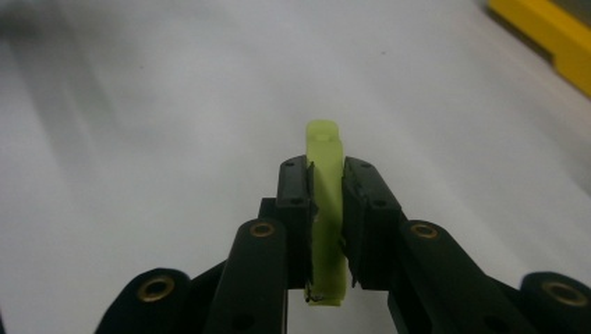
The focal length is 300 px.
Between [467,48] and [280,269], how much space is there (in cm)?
23.2

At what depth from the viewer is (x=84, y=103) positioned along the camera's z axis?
19.0 cm

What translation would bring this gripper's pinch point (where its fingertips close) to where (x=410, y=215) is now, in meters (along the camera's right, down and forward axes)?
(0.055, 0.020, 0.055)

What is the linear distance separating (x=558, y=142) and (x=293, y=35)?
18.7 cm

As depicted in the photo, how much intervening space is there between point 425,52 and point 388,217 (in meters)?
0.187

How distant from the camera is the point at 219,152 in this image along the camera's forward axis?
180 mm

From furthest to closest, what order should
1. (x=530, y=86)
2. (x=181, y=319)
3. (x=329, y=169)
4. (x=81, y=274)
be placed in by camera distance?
(x=530, y=86), (x=81, y=274), (x=329, y=169), (x=181, y=319)

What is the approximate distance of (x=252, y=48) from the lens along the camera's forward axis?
213 mm

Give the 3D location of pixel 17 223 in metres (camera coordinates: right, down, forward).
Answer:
(-0.147, 0.030, 0.160)

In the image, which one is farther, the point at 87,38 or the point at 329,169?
the point at 87,38

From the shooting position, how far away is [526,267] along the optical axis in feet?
0.516

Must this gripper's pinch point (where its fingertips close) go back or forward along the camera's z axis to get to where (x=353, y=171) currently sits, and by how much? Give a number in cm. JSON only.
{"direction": "back", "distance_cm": 2.4}

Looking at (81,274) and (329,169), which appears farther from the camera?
(81,274)

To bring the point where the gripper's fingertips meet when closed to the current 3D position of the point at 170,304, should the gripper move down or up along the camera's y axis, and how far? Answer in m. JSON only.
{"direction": "down", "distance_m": 0.018}

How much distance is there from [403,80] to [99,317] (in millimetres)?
221

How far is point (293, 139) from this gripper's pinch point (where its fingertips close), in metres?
0.076

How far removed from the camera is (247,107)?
0.632ft

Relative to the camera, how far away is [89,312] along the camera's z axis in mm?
144

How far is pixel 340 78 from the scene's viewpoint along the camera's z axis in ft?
0.671

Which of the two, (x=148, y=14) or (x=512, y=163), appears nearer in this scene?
(x=512, y=163)

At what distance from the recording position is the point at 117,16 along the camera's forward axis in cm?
22.2

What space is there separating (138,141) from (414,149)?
16.7cm

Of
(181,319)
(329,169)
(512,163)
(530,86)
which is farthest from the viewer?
(530,86)

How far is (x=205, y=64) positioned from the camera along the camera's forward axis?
0.675 feet

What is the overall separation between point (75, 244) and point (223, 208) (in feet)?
0.254

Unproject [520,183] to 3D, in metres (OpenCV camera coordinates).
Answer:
(0.133, 0.010, 0.177)

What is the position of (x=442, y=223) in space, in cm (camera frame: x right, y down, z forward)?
(8.1, 3.1, 16.6)
